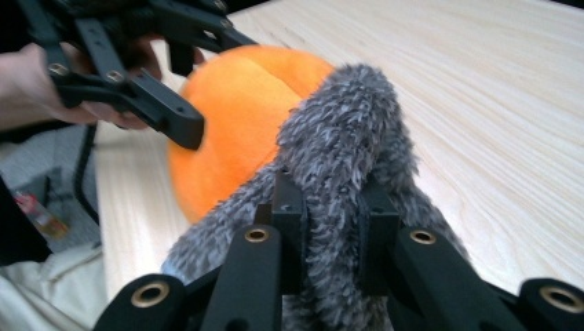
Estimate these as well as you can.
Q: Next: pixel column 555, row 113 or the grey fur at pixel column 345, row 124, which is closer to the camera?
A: grey fur at pixel column 345, row 124
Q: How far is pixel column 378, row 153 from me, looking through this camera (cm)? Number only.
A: 8.7
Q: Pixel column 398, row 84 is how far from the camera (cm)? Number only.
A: 32.4
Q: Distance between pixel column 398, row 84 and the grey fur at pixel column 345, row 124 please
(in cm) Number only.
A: 27.3
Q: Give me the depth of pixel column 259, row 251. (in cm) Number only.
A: 6.3
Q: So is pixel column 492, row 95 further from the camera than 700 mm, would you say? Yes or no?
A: no
